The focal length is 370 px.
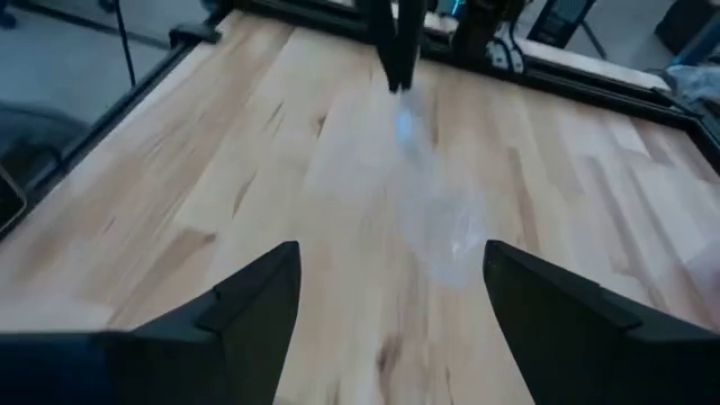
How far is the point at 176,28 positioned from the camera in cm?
45.6

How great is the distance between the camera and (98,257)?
9.98 inches

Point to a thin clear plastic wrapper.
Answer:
(442, 225)

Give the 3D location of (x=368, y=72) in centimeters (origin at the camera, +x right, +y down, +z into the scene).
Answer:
(1.4, -17.3, 49.0)

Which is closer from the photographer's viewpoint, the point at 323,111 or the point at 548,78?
the point at 323,111

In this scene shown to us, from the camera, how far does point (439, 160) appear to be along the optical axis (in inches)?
15.75

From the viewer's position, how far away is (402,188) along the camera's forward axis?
1.179 feet

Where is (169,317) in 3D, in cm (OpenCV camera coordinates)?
(-3.3, 2.0, 6.2)

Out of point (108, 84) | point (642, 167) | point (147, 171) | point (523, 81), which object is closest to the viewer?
point (147, 171)

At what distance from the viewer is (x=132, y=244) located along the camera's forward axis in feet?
0.869

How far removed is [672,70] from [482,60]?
1.548m

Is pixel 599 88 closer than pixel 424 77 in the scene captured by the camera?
No

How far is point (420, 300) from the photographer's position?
283mm

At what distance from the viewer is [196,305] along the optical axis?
0.067 m

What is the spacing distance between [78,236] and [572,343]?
12.22 inches

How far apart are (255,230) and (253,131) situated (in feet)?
0.408

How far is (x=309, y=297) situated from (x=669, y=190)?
1.554 feet

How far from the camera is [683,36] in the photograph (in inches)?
121.59
